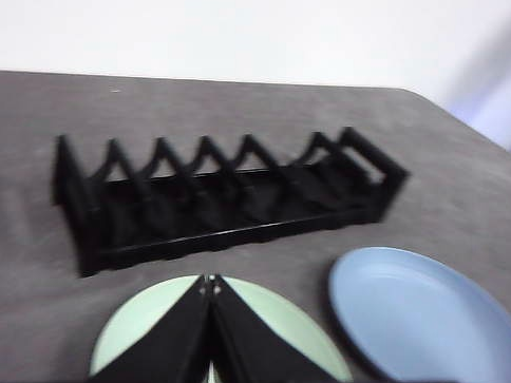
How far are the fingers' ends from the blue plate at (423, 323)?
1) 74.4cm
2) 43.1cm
2
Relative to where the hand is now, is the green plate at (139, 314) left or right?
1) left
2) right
1
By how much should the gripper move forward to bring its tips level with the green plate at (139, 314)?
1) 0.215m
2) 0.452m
1
